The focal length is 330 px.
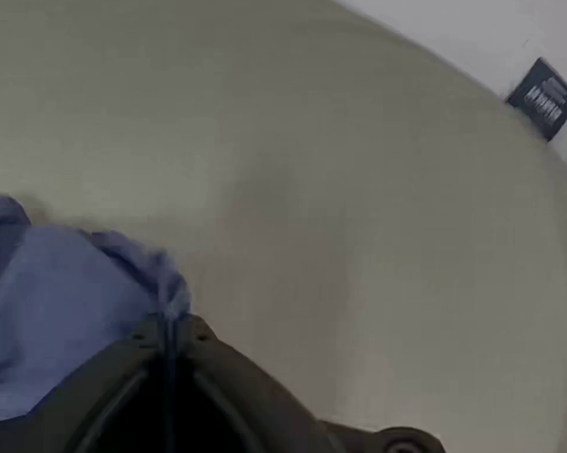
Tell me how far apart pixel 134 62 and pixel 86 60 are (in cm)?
5.1

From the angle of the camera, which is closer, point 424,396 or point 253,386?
point 253,386

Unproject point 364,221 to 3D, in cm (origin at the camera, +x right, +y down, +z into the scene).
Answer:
(7.3, -0.3, 29.7)

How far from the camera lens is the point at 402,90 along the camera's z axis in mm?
431

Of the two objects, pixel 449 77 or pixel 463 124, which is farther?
pixel 449 77

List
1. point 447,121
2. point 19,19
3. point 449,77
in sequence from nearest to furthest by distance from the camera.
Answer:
1. point 19,19
2. point 447,121
3. point 449,77

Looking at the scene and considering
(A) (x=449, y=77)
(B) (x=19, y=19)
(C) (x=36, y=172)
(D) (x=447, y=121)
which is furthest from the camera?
(A) (x=449, y=77)

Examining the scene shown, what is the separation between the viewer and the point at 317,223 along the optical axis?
0.906 feet

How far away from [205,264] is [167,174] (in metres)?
0.077

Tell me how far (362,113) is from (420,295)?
205 mm

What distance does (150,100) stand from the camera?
266 mm

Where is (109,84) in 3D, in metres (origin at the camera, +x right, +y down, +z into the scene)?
(-0.156, -0.130, 0.256)

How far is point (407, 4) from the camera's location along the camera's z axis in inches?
21.41

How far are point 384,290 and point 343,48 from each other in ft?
1.100

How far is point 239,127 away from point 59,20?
258mm

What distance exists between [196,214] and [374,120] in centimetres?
24.2

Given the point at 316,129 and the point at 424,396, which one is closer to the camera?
the point at 424,396

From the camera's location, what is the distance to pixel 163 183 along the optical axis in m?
0.238

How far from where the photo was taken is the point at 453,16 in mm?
538

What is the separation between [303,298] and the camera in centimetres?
24.5

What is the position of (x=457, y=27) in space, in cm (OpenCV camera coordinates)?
(38.2, -36.4, 55.3)

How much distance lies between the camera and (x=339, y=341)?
242mm

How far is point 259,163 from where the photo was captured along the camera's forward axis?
0.918 feet
